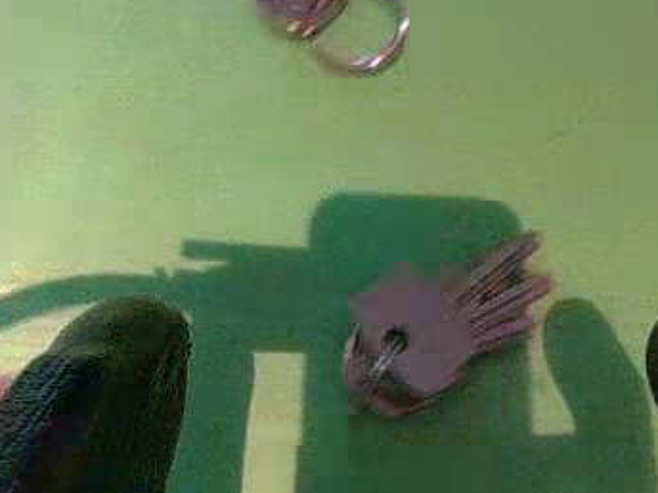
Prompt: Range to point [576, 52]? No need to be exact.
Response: 17 cm

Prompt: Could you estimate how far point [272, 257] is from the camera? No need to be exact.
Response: 15 cm

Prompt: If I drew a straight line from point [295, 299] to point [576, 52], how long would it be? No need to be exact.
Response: 9 cm

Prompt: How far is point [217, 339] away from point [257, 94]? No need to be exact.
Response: 5 cm

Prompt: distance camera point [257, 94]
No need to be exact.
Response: 16 cm

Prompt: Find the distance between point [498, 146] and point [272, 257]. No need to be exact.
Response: 5 cm

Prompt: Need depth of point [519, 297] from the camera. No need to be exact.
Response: 15 cm

